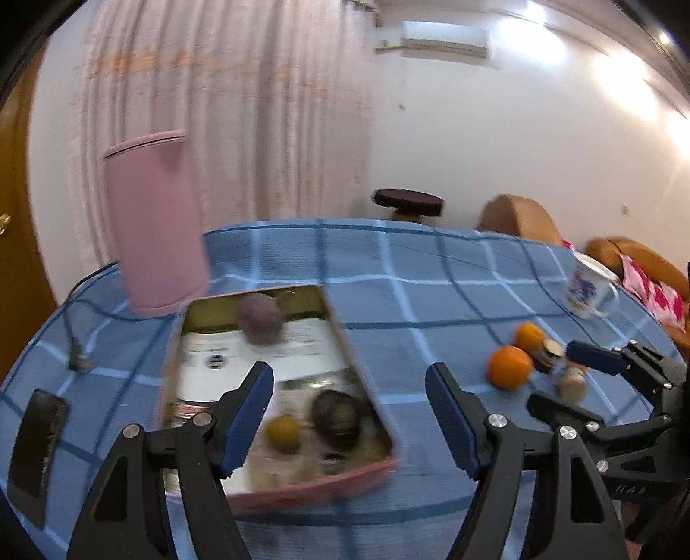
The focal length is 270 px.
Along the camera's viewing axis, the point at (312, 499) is 12.4 centimetres out.
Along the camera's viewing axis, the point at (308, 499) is 12.3 centimetres out.
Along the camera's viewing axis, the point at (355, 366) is 19.2 centimetres out.
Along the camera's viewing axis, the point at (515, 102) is 159.9 centimetres out.
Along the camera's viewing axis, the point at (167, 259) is 27.1 centimetres out.
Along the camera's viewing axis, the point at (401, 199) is 200.9 centimetres out.
